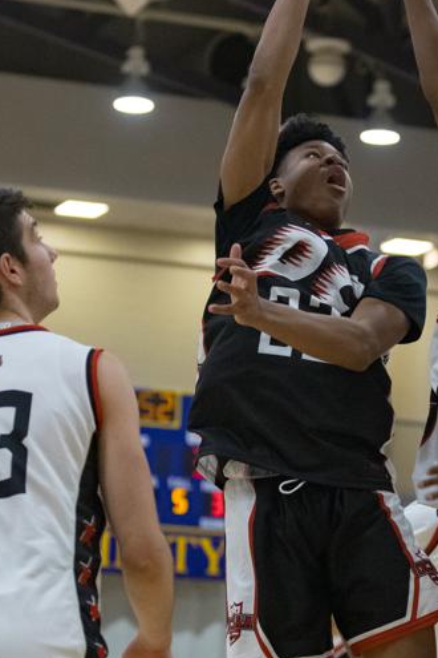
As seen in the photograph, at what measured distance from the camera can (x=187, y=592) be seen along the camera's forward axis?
2371cm

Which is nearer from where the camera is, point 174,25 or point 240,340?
point 240,340

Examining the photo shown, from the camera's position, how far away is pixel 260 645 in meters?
4.35

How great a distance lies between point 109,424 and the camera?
11.8 ft

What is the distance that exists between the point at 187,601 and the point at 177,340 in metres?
4.48

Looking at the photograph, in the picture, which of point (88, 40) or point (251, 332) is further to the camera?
point (88, 40)

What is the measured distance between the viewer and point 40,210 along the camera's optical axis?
25.3 metres

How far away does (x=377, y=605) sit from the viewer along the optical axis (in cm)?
431

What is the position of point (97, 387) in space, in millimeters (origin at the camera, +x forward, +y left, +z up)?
(3632, 253, -122)

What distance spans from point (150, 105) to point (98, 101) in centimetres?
346

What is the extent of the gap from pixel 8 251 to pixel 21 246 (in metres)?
0.03

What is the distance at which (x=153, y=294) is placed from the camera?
2663 centimetres

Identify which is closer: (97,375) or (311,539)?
(97,375)

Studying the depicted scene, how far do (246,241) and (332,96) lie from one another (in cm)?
2157

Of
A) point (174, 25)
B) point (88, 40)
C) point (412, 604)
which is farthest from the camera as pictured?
point (174, 25)

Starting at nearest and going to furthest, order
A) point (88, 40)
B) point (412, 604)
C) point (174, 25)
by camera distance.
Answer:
point (412, 604)
point (88, 40)
point (174, 25)

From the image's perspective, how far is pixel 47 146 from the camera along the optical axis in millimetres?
23879

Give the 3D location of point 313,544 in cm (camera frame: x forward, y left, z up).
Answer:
(440, -24, -55)

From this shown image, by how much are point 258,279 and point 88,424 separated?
44.8 inches

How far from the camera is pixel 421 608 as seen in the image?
4.31 m

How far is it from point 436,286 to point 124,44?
20.8ft

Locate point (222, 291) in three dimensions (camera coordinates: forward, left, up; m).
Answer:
(4.72, -0.01, 0.10)

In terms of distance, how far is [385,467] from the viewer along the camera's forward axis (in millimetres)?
4577
